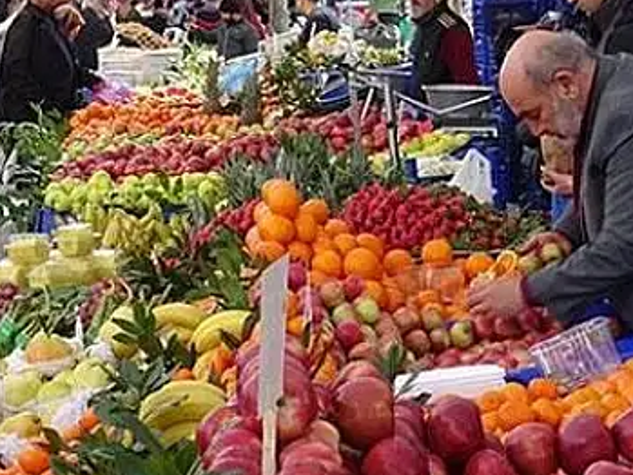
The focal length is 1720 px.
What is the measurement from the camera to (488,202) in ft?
26.0

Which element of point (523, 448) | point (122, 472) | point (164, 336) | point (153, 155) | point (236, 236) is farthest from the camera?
point (153, 155)

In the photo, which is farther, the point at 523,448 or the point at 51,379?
the point at 51,379

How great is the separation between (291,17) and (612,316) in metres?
25.5

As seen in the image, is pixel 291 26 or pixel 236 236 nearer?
pixel 236 236

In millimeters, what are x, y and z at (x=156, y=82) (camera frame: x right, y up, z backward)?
(-1715, 1666, -18447)

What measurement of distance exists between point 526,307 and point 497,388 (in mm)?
790

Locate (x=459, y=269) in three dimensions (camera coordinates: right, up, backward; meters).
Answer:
(0.45, -0.10, -5.46)

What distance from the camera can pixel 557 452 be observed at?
292cm

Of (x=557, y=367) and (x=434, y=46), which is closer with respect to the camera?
(x=557, y=367)

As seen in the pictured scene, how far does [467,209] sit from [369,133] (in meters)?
3.56

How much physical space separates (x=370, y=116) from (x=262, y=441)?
25.0ft

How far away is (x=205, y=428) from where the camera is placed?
9.11ft

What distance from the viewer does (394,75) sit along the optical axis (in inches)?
475

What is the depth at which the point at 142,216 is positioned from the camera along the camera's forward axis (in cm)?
766

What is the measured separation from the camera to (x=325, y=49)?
16355 millimetres

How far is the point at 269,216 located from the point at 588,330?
5.38 ft

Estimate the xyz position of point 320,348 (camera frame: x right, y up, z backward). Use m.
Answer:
(0.01, -0.23, -3.56)

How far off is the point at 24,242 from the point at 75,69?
301 inches

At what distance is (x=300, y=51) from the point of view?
13940mm

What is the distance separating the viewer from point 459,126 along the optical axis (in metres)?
9.74

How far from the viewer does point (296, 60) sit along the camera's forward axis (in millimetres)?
13240

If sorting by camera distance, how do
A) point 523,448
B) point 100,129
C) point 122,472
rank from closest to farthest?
point 122,472, point 523,448, point 100,129
